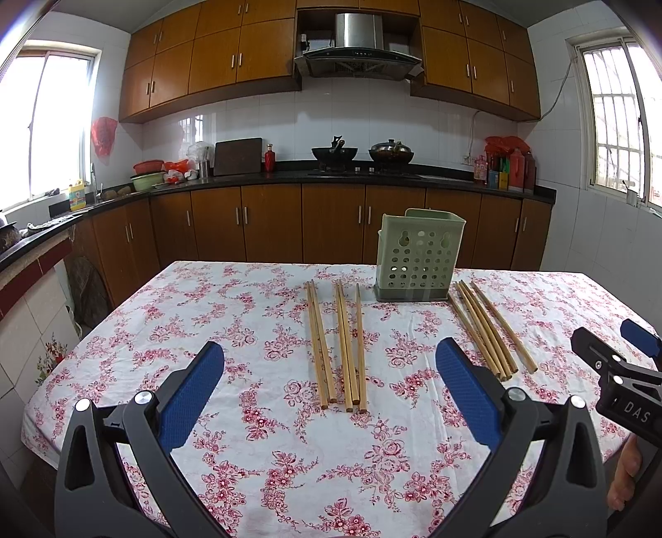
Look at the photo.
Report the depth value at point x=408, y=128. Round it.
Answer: 177 cm
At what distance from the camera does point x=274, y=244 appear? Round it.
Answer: 159 cm
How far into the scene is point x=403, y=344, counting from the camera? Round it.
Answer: 31 cm
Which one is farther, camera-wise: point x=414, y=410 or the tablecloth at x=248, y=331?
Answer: The tablecloth at x=248, y=331
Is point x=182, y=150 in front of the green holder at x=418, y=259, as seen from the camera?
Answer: Nope
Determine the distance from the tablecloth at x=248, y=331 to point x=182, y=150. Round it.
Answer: 227 cm
